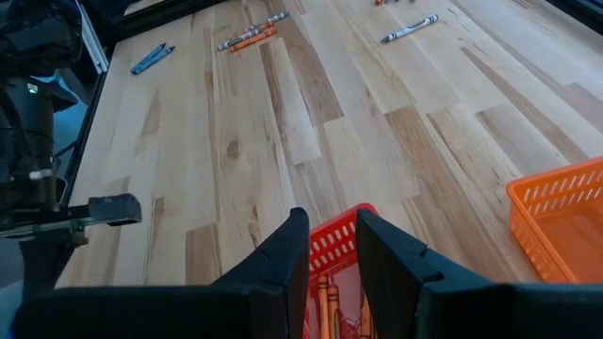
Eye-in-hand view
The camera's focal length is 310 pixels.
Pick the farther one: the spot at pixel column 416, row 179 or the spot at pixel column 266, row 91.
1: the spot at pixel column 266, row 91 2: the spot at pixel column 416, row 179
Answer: 1
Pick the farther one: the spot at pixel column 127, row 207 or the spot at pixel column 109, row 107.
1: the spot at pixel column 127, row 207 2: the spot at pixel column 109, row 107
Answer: 2
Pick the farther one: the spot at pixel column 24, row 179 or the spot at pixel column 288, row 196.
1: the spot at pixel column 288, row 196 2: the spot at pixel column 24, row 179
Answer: 1
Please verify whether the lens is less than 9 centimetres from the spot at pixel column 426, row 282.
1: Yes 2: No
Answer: 1
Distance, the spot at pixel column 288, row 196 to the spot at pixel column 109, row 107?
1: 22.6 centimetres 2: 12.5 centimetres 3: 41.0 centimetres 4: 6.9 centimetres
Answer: 3
